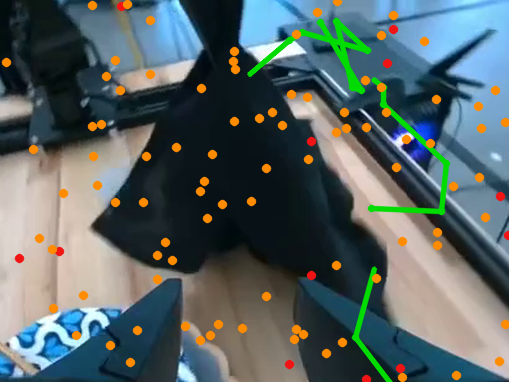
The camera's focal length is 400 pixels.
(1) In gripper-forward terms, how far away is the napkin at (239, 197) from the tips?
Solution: around 0.159 metres
